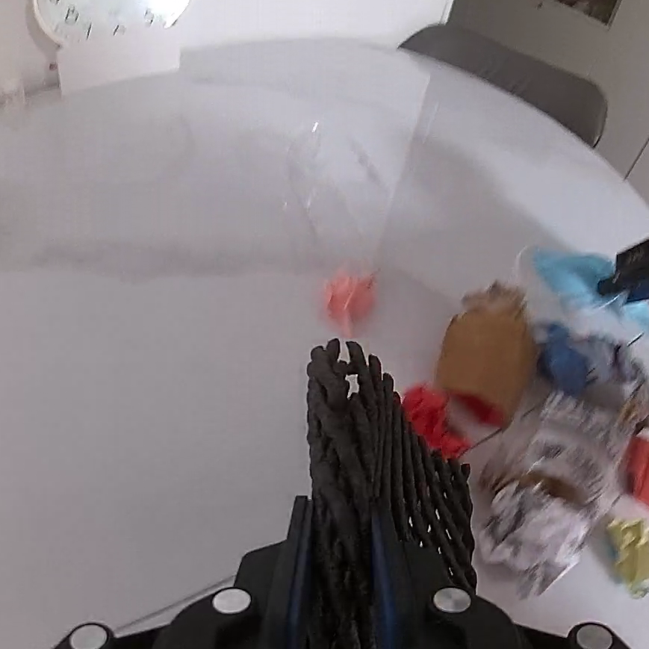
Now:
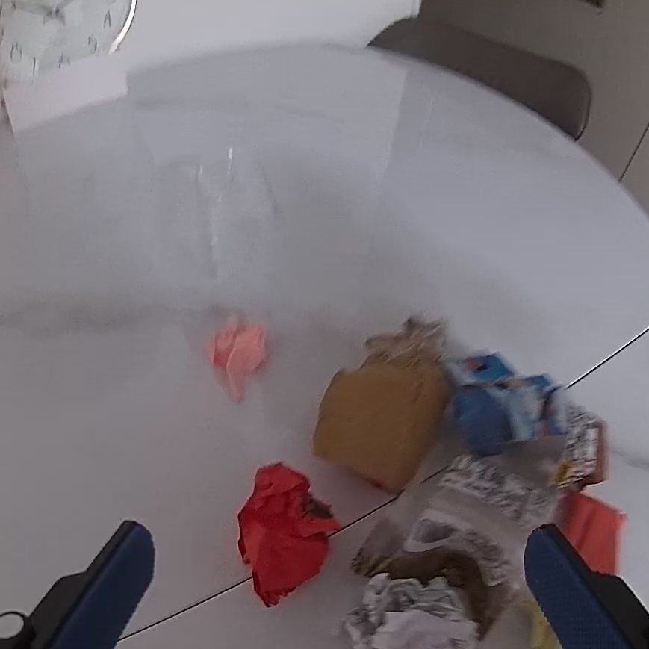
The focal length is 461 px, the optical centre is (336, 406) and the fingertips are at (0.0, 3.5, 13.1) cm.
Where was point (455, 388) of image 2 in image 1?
[535, 344]
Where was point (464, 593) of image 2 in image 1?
[571, 507]
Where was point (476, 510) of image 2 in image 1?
[574, 435]
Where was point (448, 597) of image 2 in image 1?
[564, 506]
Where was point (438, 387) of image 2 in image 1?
[527, 339]
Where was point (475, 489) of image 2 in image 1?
[571, 419]
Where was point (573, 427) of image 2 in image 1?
[635, 378]
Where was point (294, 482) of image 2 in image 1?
[438, 402]
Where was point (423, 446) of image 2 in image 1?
[521, 386]
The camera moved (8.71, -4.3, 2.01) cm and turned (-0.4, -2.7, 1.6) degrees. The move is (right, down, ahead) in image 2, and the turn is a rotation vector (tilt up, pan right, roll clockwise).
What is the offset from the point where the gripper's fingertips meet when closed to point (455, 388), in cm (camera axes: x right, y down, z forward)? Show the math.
Match in image 1: (535, 344)
Lens distortion: too large to triangulate
Depth ~ 27.6 cm
Right of the camera ~ 7.3 cm
Down from the camera ~ -1.1 cm
Offset = (right, down, depth) - fingertips = (7.3, -1.1, 27.6) - (0.0, 3.5, 13.1) = (7.3, -4.6, 14.5) cm
If I closed now, would that point be between the fingertips? no
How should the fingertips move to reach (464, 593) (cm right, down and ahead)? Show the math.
Match in image 1: (571, 507)
Lens distortion: too large to triangulate
Depth ~ 23.5 cm
Right of the camera ~ 7.2 cm
Down from the camera ~ 10.5 cm
Offset = (right, down, depth) - fingertips = (7.2, 10.5, 23.5) - (0.0, 3.5, 13.1) = (7.2, 7.0, 10.4) cm
If I closed now, would that point be between the fingertips? no
